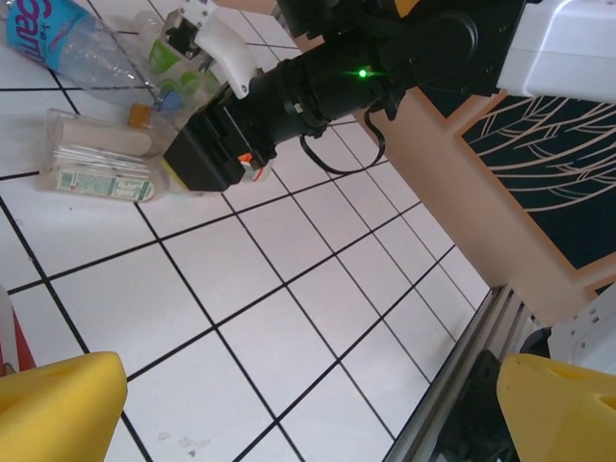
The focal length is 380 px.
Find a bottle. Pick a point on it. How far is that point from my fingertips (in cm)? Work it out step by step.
Where the fingertips would meet: pixel (311, 371), depth ≈ 9.4 cm
Bottle: pixel (54, 33), depth ≈ 35.8 cm
Forward = object depth - fingertip depth = 35.8 - 9.4 = 26.4 cm
Right of the fingertips ≈ -24.1 cm
Down from the fingertips ≈ -22.4 cm
Distance = √(forward² + right² + down²) = √(26.4² + (-24.1)² + (-22.4)²) = 42.2 cm
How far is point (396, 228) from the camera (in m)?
0.614
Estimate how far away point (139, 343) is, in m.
0.307
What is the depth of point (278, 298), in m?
0.409
